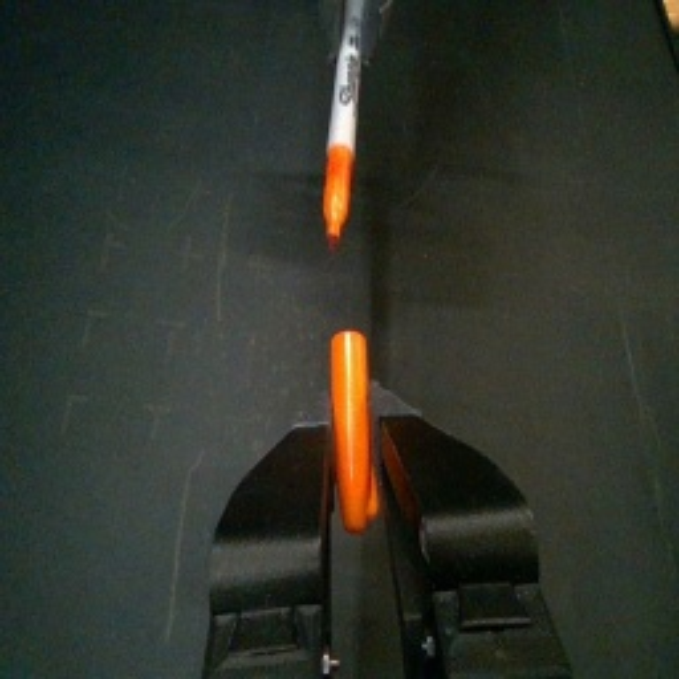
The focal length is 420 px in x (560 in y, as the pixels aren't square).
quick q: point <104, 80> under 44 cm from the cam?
yes
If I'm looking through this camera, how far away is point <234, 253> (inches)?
10.8 in
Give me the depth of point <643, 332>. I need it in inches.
11.3 in
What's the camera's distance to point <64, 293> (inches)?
10.0 in
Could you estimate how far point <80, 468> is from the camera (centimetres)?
22.5 cm
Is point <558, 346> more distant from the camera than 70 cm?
no
